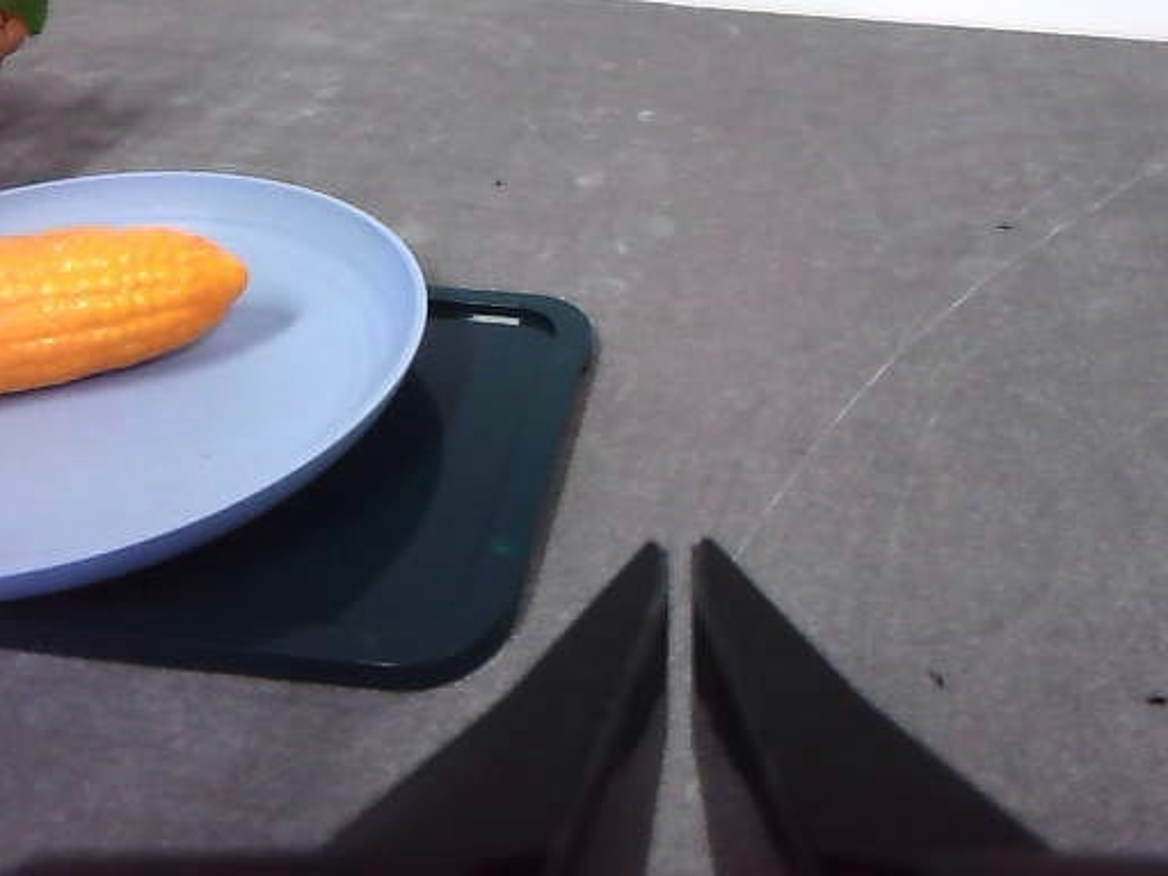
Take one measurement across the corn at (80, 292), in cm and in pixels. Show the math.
Real size ≈ 4.4 cm
Endpoints: (74, 227), (89, 374)
Apparent size = √((89 − 74)² + (374 − 227)²) = 148 px
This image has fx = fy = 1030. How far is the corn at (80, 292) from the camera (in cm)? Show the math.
Depth = focal length × real size / apparent size = 1030 × 4.4 / 148 = 30.6 cm
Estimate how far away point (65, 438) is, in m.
0.294
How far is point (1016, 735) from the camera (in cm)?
23.5
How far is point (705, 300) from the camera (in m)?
0.381
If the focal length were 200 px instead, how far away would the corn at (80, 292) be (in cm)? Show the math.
Depth = focal length × real size / apparent size = 200 × 4.4 / 148 = 5.9 cm
